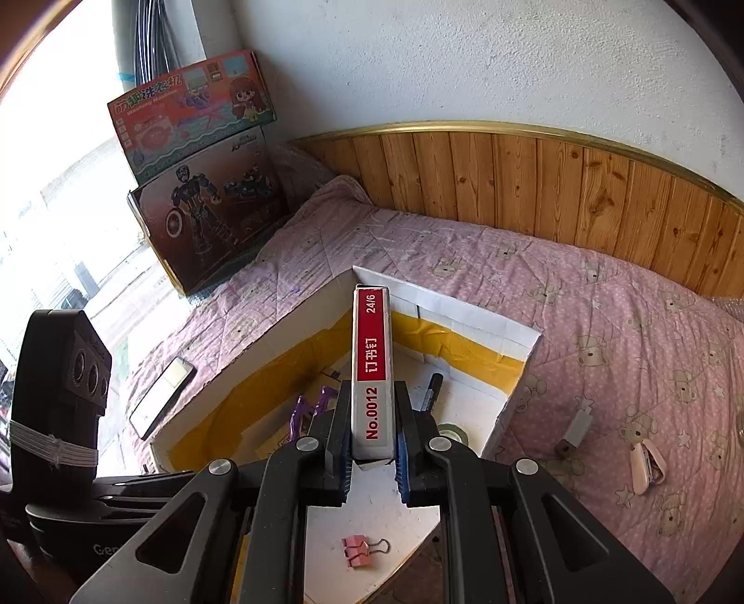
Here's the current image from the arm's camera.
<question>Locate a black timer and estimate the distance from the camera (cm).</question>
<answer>I don't see any black timer in this image.</answer>
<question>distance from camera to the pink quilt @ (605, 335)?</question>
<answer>Depth: 30.5cm.</answer>
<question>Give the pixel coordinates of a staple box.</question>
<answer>(372, 363)</answer>
